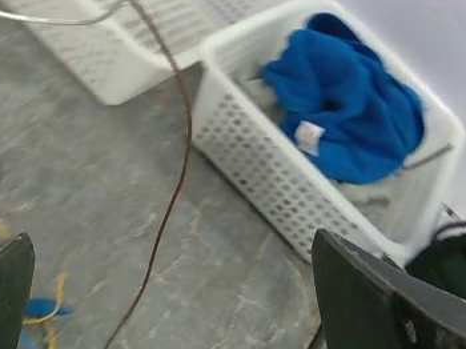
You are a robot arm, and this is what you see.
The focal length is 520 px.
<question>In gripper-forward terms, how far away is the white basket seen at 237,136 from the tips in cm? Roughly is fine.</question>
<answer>About 26 cm.</answer>
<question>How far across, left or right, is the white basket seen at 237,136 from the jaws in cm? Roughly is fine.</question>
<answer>Right by 6 cm.</answer>
